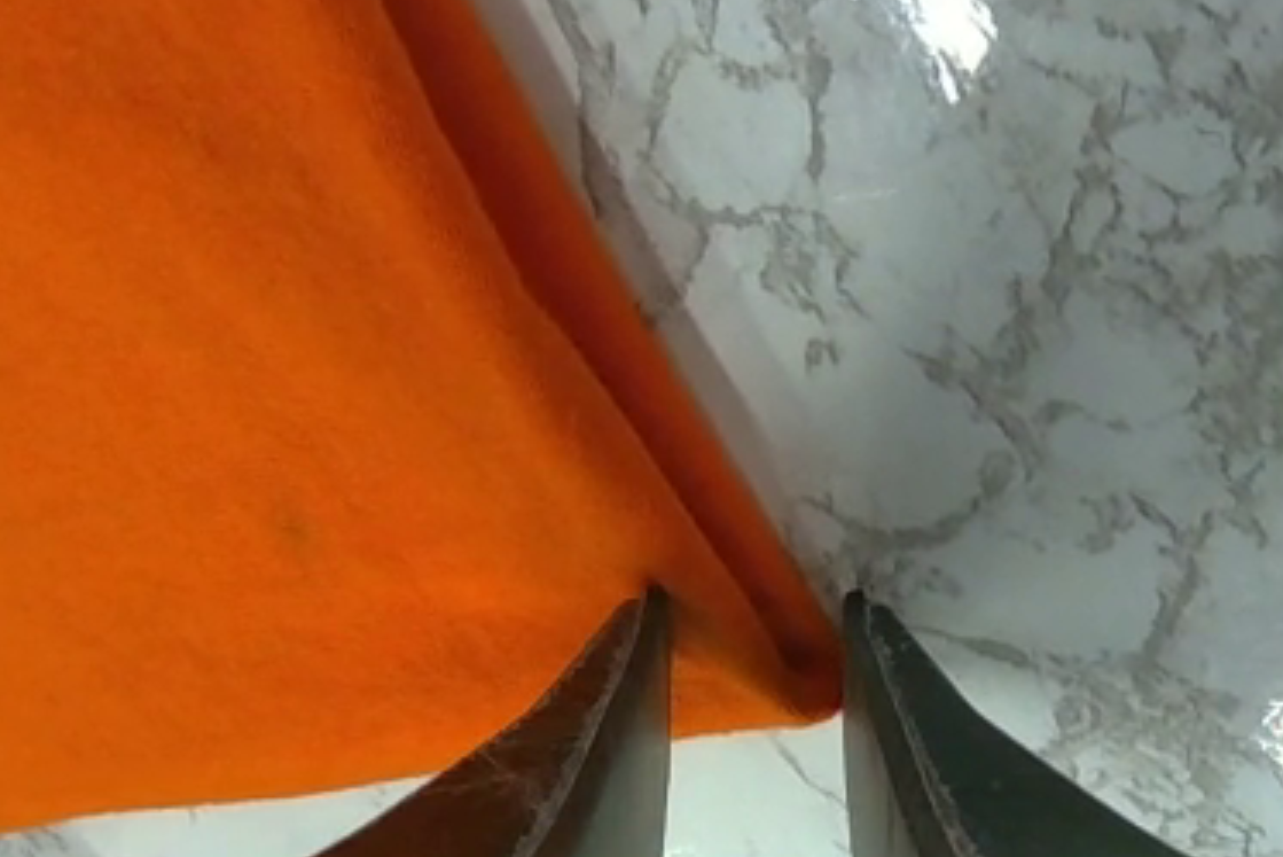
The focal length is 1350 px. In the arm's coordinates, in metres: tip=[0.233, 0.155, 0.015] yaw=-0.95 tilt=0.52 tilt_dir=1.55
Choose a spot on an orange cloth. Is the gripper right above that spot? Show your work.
Orange cloth: pixel (184, 421)
Going straight down, the gripper lands at: (753, 631)
Offset right in the picture: about -0.069 m
Offset up in the picture: about 0.016 m
Picture right, in the arm's axes = (cos(yaw), sin(yaw)) = (cos(-0.95), sin(-0.95)) = (0.582, -0.813)
Picture up, in the arm's axes = (-sin(yaw), cos(yaw)) = (0.813, 0.582)
Move = offset right * picture right + offset up * picture up = -0.069 * (0.582, -0.813) + 0.016 * (0.813, 0.582) = (-0.027, 0.065) m
Goal = tip + move = (0.233, 0.155) + (-0.027, 0.065) = (0.206, 0.220) m
Distance to move = sqrt((-0.027)^2 + 0.065^2) = 0.070 m
Lined up (within 0.02 m)? 0.070 >= 0.02, so no
